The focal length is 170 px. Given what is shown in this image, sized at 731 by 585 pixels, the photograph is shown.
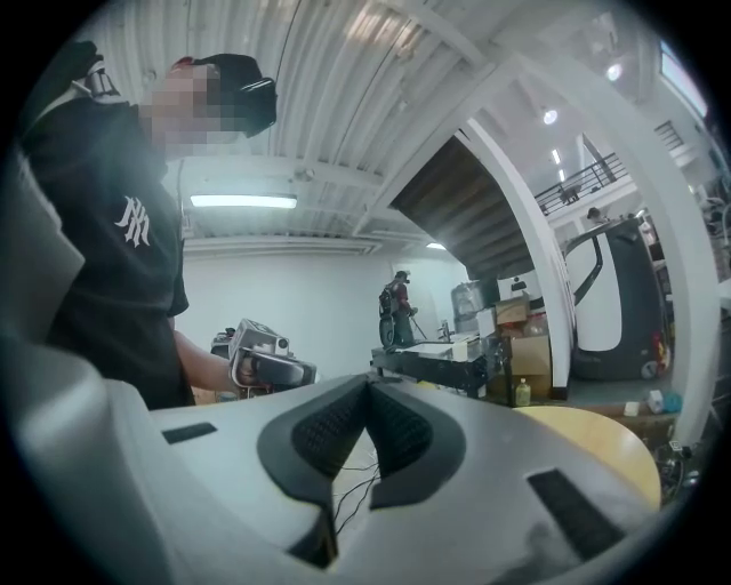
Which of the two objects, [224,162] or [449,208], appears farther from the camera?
[449,208]

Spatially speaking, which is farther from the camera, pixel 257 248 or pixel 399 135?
pixel 257 248

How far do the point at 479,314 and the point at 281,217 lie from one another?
2.898m

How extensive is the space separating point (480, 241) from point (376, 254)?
2.010 metres

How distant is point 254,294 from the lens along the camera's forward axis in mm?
2450

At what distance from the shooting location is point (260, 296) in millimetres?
2488

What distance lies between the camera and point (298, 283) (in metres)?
2.796

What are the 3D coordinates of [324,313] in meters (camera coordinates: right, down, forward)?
(-0.673, 0.408, 2.863)

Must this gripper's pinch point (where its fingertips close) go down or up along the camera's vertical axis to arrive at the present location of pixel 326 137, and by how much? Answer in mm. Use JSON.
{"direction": "up", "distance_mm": 1547}

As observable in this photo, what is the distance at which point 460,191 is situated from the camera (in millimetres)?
1847

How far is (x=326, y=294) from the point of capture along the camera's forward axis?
2.957 metres

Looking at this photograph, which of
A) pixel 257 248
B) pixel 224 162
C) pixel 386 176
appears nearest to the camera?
pixel 224 162

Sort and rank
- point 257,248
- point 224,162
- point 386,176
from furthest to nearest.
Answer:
point 257,248, point 386,176, point 224,162

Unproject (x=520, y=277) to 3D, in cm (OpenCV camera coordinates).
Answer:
(159.3, -12.7, 142.0)

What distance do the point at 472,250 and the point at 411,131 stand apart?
6.514ft

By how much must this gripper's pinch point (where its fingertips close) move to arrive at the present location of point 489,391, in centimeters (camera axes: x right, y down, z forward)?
(108.0, 82.5, 106.5)

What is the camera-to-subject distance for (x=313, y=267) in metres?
2.978

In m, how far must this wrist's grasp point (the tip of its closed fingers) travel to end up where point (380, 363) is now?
1.454

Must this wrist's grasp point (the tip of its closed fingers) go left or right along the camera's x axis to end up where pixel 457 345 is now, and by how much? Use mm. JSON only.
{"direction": "right", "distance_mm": 456}

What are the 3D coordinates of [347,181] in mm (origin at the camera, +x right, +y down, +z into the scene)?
(-192, -1226, 1764)

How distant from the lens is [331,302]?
2965 mm

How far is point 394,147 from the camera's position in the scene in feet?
5.168

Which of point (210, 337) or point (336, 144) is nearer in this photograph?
point (336, 144)

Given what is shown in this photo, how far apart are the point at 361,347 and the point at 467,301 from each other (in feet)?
6.234

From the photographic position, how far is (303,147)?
1.405 m

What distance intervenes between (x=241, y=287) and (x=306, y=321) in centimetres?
118.1

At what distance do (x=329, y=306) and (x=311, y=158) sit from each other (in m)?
2.193
